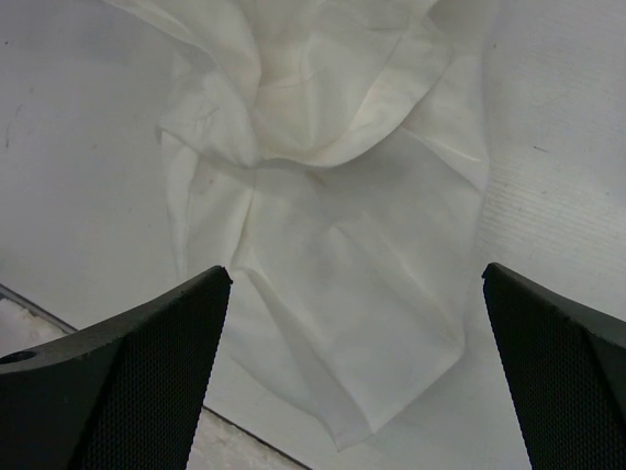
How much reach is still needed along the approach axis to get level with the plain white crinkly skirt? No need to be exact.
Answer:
96 mm
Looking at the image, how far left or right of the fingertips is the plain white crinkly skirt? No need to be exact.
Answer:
18 mm left
